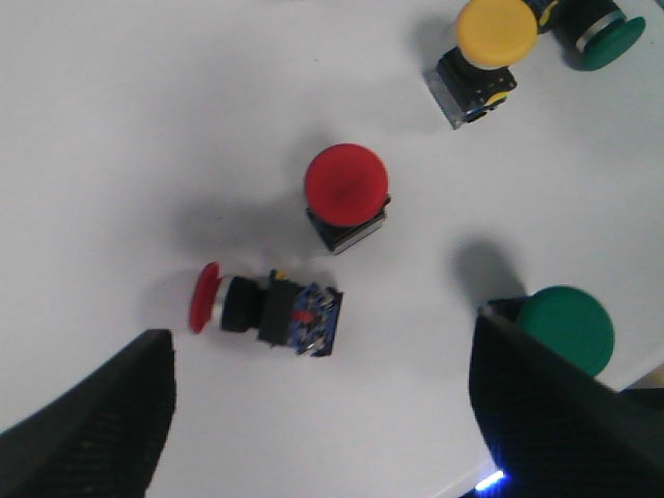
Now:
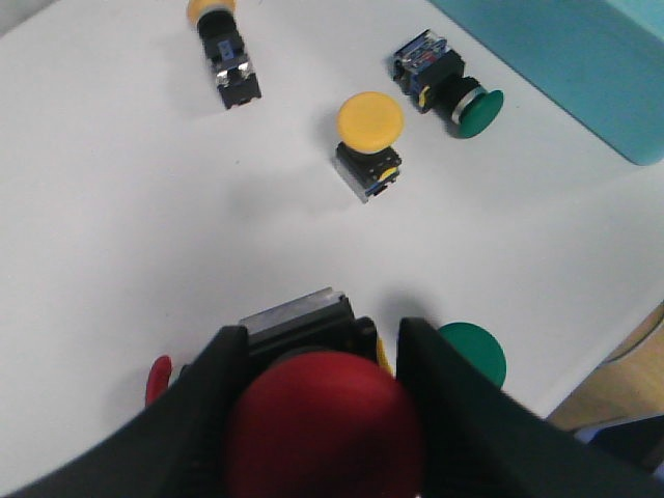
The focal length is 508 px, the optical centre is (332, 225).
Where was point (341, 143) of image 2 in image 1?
[451, 52]
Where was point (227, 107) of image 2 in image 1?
out of view
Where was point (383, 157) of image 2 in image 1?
[496, 77]
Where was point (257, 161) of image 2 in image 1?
[338, 62]
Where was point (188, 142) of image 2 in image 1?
[261, 28]
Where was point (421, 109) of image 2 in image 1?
[540, 28]
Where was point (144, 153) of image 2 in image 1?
[211, 32]
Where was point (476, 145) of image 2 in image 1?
[596, 82]
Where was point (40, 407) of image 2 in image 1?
[76, 294]
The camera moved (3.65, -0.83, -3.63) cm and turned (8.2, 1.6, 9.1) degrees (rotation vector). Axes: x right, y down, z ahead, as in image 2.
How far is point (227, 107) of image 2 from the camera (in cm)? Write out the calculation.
Match in image 1: out of view, so can't triangulate
Depth ≈ 38.4 cm
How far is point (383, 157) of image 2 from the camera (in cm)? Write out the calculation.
Match in image 1: (496, 77)
Lens distortion: small
With the camera's turn undone = (496, 77) rotated by (-8.2, -1.6, -9.1) degrees = (457, 132)
Shift in x = 457 − 383 = 74 px
Pixels from centre = 457 − 332 = 125 px
Depth = (focal length × move right − pixels from centre × move ahead) ÷ shift = (508 × 3.65 − 125 × (-3.63)) ÷ 74 = (1854.2 − (-453.75)) ÷ 74 = 2307.95 ÷ 74 = 31.2 cm
